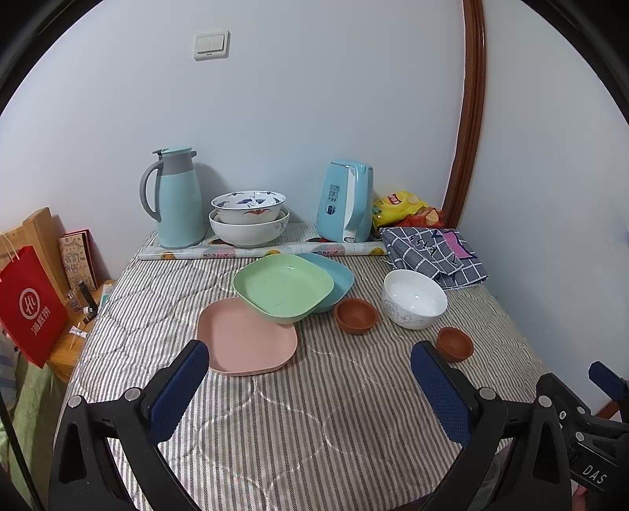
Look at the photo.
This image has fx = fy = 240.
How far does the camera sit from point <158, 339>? 31.9 cm
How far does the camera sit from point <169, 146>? 50.5 cm
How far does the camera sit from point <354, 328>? 35.1 cm
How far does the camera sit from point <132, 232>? 60.5 cm
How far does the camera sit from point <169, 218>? 48.3 cm
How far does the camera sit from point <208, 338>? 33.0 cm
